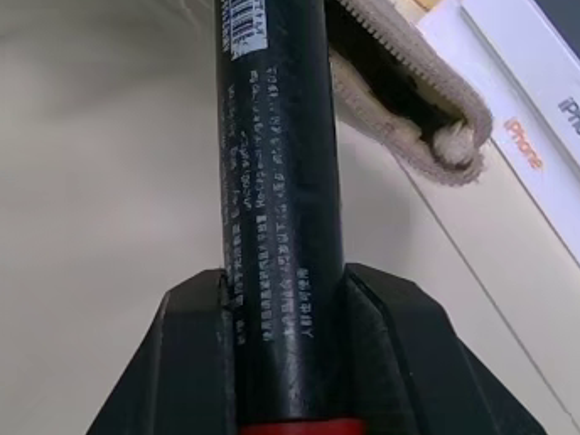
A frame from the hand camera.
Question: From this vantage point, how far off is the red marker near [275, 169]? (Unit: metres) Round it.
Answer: About 0.09 metres.

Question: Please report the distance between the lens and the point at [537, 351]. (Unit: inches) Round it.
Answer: About 12 inches.

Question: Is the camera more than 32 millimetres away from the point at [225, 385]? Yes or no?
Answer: Yes.

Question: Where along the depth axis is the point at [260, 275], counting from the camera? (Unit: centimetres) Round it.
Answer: About 9 centimetres.

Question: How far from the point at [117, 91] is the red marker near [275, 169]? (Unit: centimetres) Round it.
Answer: About 14 centimetres.

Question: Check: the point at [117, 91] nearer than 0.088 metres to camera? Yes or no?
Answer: No.

